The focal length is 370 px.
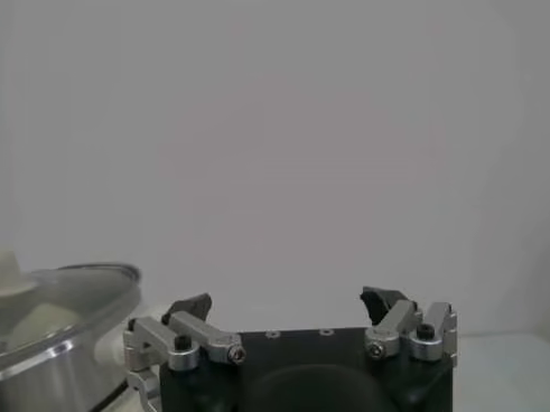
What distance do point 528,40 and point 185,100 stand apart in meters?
0.530

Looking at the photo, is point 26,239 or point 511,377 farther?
point 26,239

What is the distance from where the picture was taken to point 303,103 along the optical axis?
584 mm

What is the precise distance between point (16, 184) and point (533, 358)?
86.2 cm

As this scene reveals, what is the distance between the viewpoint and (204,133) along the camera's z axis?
596 millimetres

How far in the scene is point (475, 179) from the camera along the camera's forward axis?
1.932 feet

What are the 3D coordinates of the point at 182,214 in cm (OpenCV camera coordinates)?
(-15.6, 1.4, 61.4)

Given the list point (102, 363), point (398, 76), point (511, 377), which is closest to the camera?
point (102, 363)

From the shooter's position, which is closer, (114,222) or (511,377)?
(511,377)

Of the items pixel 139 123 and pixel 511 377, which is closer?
pixel 511 377

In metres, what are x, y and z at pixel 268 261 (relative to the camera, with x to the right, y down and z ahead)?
(-0.012, 0.093, 0.620)

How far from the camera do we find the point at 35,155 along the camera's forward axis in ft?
1.998

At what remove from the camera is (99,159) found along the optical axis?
1.989ft

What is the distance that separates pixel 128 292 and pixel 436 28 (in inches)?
22.14

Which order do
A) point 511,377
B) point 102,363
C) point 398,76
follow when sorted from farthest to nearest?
point 398,76
point 511,377
point 102,363

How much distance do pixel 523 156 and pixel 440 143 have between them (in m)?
0.130

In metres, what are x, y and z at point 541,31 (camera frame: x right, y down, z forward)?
(0.397, -0.259, 0.558)

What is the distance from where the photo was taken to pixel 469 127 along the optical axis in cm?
57.9

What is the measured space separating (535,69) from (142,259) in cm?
69.3

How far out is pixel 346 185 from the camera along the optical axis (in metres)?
0.598

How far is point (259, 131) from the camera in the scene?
0.592 m

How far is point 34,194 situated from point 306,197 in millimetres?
462

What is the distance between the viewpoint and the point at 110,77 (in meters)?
0.590
